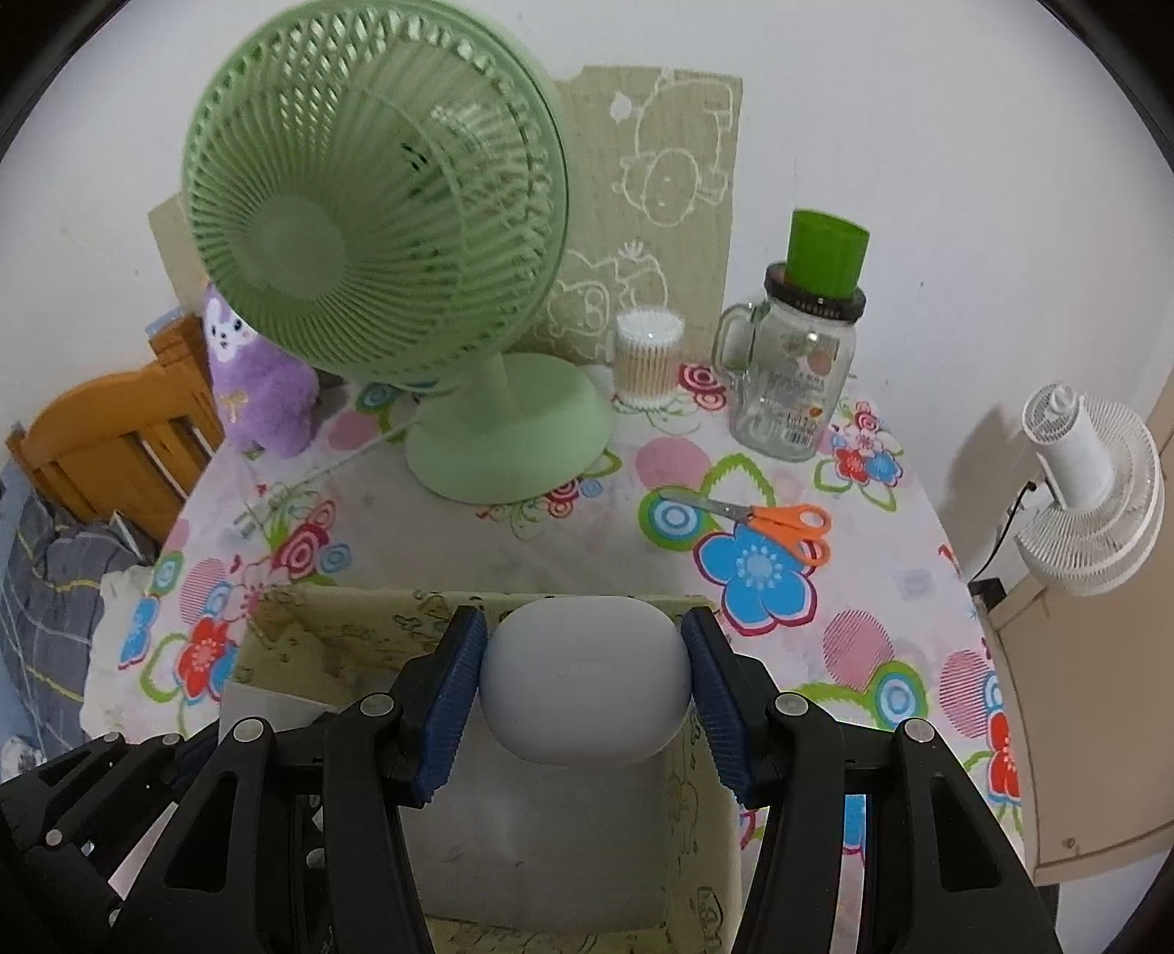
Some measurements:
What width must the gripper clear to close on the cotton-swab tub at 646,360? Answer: around 5.5 cm
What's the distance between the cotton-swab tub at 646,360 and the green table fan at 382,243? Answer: around 23.9 cm
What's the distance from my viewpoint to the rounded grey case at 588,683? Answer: around 10.1 cm
